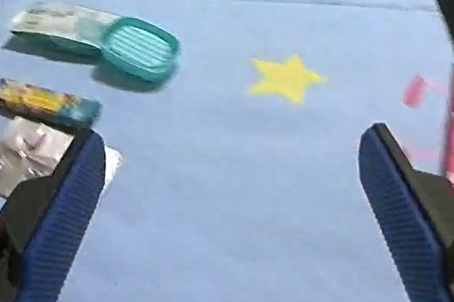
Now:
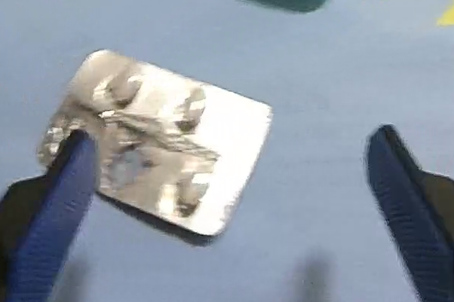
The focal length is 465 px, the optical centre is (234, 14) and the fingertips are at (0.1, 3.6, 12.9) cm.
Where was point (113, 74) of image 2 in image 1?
[26, 130]
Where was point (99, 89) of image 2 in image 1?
[19, 139]
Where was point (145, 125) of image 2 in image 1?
[45, 160]
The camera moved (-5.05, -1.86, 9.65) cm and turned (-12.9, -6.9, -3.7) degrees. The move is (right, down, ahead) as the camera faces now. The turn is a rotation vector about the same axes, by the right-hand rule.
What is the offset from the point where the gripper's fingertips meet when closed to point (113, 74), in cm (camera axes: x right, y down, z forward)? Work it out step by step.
In image 1: (26, 130)
Lens distortion: too large to triangulate
Depth by eye ≈ 18.5 cm
Right of the camera ≈ -5.0 cm
Down from the camera ≈ 2.4 cm
From the fingertips = (right, down, depth) − fingertips = (-5.0, 2.4, 18.5) − (0.1, 3.6, 12.9) = (-5.1, -1.2, 5.6) cm
Is that point where the fingertips would close? no
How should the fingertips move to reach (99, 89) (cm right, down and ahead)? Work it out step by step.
In image 1: (19, 139)
Lens distortion: too large to triangulate
Depth by eye ≈ 18.1 cm
Right of the camera ≈ -5.5 cm
Down from the camera ≈ 3.1 cm
From the fingertips = (right, down, depth) − fingertips = (-5.5, 3.1, 18.1) − (0.1, 3.6, 12.9) = (-5.6, -0.5, 5.2) cm
Is that point where the fingertips would close? no
